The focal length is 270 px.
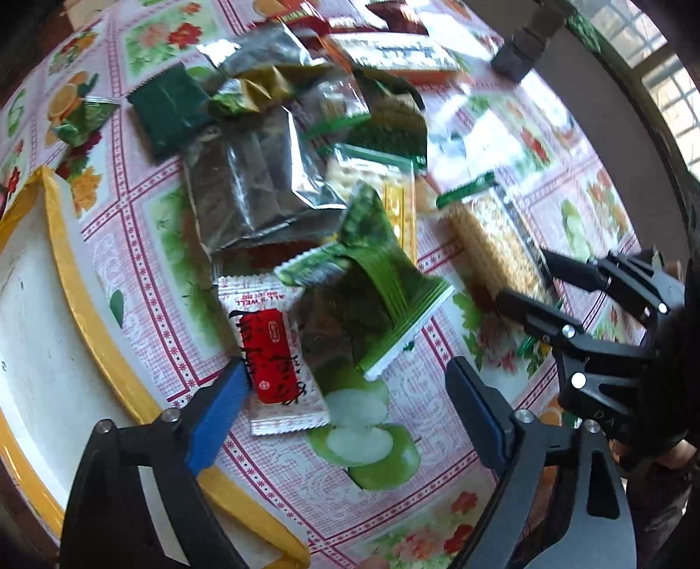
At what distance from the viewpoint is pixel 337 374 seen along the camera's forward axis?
125 mm

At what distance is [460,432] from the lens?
0.132m

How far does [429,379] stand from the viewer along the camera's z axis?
0.133 meters

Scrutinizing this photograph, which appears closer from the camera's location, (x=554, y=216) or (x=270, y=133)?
(x=270, y=133)

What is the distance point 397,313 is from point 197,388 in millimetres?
101

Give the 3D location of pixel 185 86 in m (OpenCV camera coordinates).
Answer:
(-0.111, -0.138, 0.119)

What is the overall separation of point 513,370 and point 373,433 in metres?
0.098

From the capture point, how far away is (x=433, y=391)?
0.435ft

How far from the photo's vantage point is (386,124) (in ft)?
0.418

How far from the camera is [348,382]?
12.5 centimetres

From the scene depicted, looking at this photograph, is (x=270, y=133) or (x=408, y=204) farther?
(x=408, y=204)

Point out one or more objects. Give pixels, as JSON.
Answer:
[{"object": "green ridged packet", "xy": [385, 289]}]

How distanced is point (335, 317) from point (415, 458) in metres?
0.095

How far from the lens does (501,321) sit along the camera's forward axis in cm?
14.7

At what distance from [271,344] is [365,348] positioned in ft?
0.124

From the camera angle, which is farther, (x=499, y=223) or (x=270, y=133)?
(x=499, y=223)

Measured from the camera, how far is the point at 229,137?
0.348 feet

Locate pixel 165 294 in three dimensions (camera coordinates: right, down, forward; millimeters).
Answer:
(-92, 3, 114)
